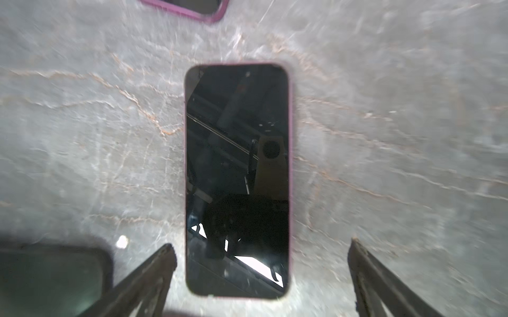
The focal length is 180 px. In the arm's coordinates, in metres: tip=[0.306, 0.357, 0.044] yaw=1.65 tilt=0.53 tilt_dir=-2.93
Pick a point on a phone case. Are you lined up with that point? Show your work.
Phone case: at (205, 18)
Where the gripper would land: (261, 235)
Gap right in the image ≈ -0.038 m
Gap up in the image ≈ 0.139 m
Image right, in the arm's axes = (cos(yaw), sin(yaw)) = (cos(1.65), sin(1.65)) = (-0.079, 0.997)
Image up, in the arm's axes = (-sin(yaw), cos(yaw)) = (-0.997, -0.079)
Move = gap right × image right + gap up × image up = -0.038 × (-0.079, 0.997) + 0.139 × (-0.997, -0.079) = (-0.136, -0.049) m
Goal = tip + move = (0.306, 0.357) + (-0.136, -0.049) = (0.170, 0.308) m
Length of the move = √((-0.136)² + (-0.049)²) = 0.145 m
Lined up (within 0.02 m)? 0.145 ≥ 0.02, so no
